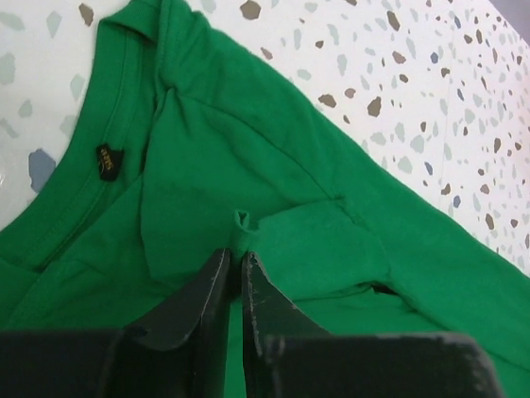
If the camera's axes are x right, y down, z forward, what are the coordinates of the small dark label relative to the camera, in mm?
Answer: [-78, -20, 193]
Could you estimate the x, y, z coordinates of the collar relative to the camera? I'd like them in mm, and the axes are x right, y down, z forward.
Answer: [-92, -21, 192]
